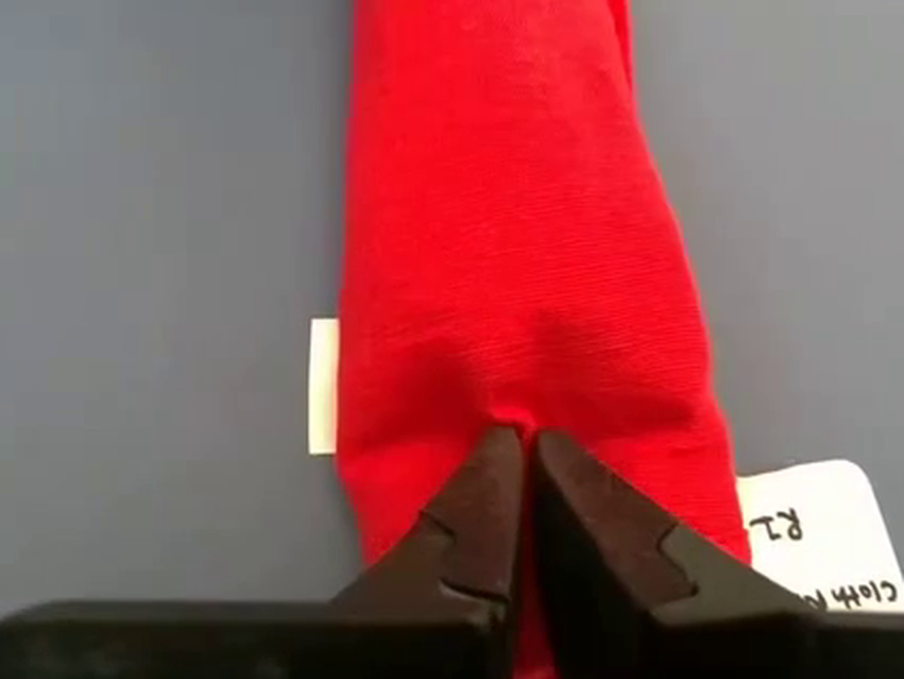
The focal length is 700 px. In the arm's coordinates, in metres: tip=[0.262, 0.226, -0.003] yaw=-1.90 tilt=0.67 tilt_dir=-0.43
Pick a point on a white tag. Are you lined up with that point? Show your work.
White tag: pixel (810, 506)
Spot straight below the gripper: (509, 470)
Gap right in the picture ≈ 0.057 m
Gap up in the picture ≈ -0.006 m
Picture right, in the arm's axes = (cos(yaw), sin(yaw)) = (cos(-1.90), sin(-1.90)) = (-0.323, -0.946)
Picture up, in the arm's axes = (-sin(yaw), cos(yaw)) = (0.946, -0.323)
Move = gap right × picture right + gap up × picture up = 0.057 × (-0.323, -0.946) + (-0.006) × (0.946, -0.323) = (-0.024, -0.052) m
Target = tip + move = (0.262, 0.226) + (-0.024, -0.052) = (0.238, 0.174) m
Distance to move = √((-0.024)² + (-0.052)²) = 0.057 m
Lined up (within 0.02 m)? 0.057 ≥ 0.02, so no
